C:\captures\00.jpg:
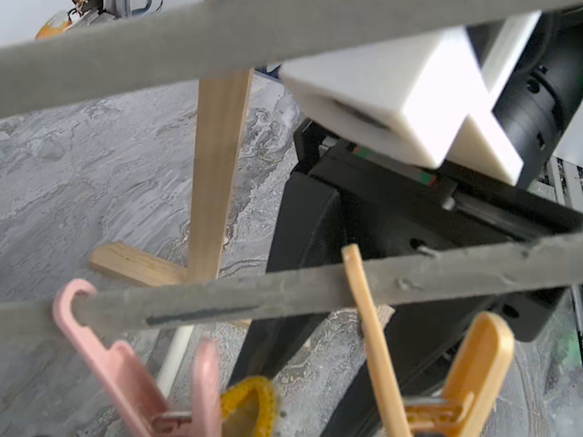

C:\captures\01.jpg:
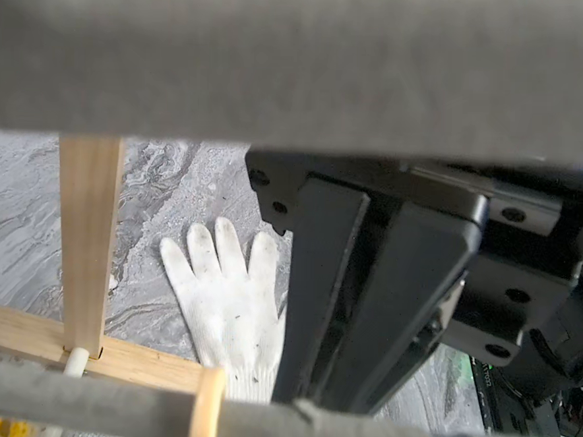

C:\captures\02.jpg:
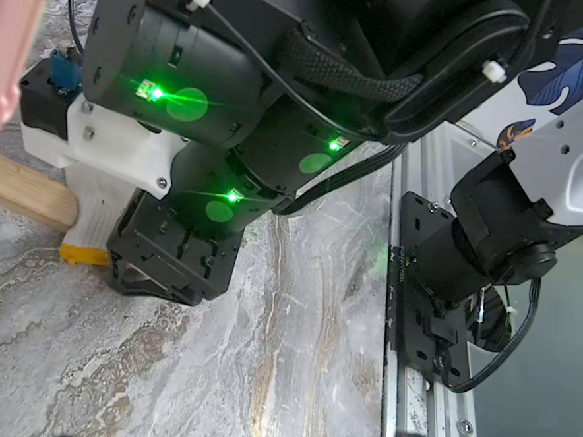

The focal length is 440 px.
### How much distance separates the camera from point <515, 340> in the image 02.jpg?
Approximately 0.425 m.

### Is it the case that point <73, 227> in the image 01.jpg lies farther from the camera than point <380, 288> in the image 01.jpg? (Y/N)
Y.

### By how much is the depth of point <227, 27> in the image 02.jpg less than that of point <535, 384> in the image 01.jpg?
0.339 m.

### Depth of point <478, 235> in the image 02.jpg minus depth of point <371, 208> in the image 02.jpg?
Approximately -0.098 m.

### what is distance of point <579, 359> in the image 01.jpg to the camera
Approximately 0.462 m.

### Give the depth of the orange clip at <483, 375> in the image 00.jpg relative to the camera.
Approximately 0.112 m.

